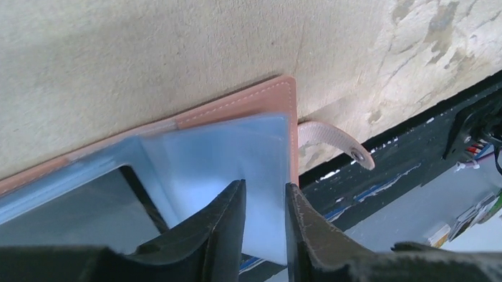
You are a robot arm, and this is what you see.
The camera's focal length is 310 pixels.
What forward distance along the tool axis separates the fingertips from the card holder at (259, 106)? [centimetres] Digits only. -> 3.2
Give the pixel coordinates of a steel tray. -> Not in view
